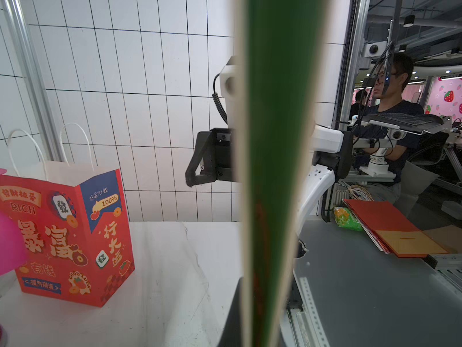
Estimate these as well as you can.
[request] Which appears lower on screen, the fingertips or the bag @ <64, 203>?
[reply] the fingertips
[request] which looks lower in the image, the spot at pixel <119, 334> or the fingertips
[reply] the spot at pixel <119, 334>
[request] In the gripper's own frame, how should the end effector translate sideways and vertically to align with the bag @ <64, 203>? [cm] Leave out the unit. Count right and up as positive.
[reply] (-33.2, -11.8)
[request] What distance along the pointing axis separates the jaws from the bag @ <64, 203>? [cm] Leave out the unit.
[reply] 23.5
